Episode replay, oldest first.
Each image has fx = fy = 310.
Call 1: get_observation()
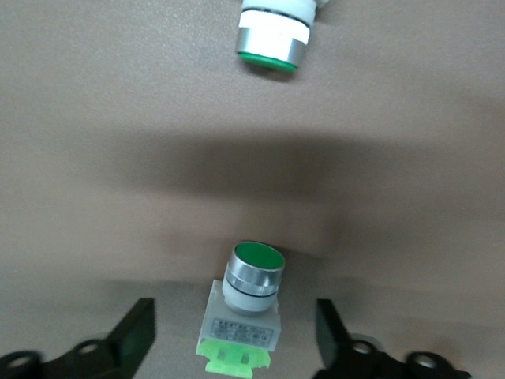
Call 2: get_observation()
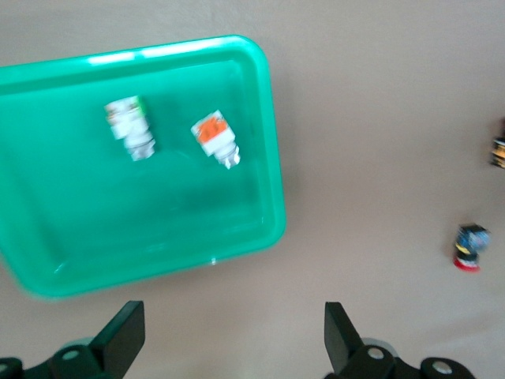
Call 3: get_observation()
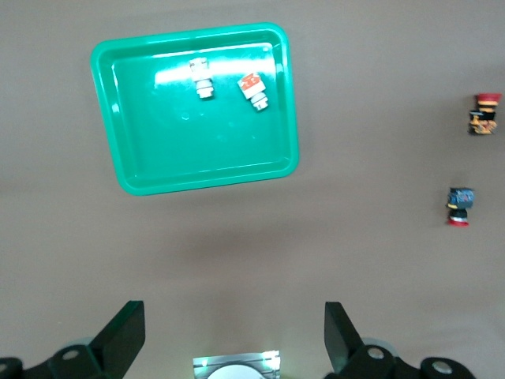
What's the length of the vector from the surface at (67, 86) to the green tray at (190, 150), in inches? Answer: 9.5 inches
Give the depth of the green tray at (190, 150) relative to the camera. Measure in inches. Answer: 22.6 inches
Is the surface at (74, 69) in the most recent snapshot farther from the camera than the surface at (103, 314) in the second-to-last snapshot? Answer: yes
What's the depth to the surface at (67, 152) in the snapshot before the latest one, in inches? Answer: 13.6 inches
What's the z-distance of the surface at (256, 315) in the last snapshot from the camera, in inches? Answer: 26.4 inches
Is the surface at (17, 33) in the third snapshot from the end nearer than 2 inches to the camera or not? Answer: no
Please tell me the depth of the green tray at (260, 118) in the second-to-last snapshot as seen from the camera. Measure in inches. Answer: 13.9 inches
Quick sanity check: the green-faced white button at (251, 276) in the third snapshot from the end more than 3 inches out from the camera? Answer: yes
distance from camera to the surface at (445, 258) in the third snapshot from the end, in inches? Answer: 6.6 inches
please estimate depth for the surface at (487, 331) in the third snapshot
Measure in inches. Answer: 28.4 inches
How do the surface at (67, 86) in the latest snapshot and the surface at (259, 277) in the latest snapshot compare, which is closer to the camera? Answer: the surface at (67, 86) in the latest snapshot
